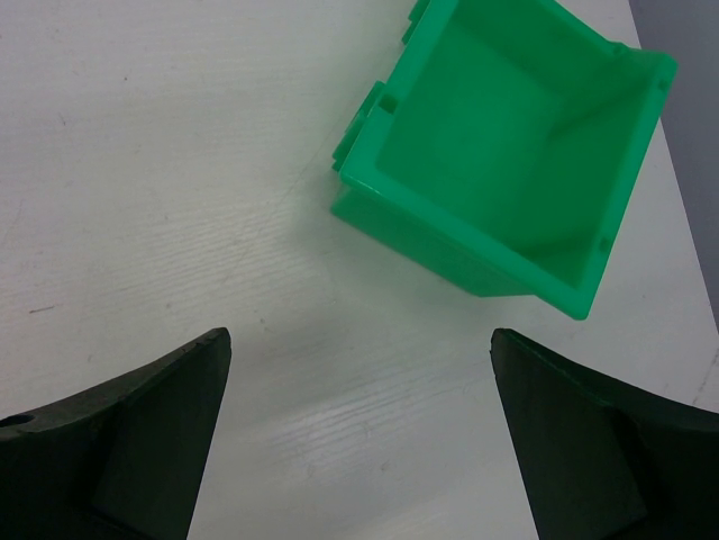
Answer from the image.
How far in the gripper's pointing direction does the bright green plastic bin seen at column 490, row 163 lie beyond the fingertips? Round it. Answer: around 14 cm
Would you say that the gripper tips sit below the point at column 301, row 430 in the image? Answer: no
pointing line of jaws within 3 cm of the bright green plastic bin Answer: no
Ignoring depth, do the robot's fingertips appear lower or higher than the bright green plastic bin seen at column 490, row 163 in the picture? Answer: lower
